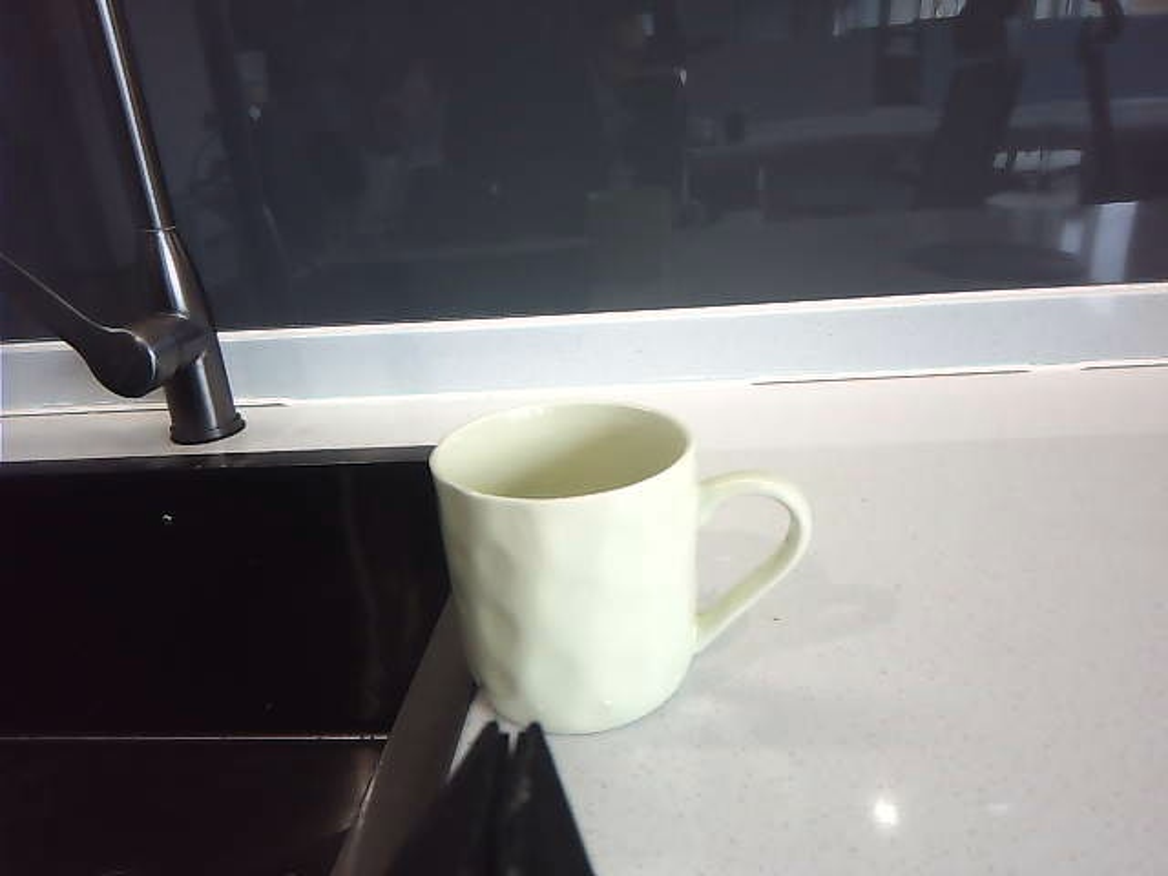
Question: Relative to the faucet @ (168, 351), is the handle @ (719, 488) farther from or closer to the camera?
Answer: Closer.

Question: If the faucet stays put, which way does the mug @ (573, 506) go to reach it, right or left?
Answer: Left.

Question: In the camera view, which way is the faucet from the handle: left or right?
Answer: Left.

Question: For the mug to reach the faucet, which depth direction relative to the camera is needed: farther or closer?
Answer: Farther.

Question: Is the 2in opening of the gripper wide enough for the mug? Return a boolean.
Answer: False

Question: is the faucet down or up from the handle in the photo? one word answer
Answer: Up.

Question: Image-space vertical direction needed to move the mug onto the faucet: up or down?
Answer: Up.

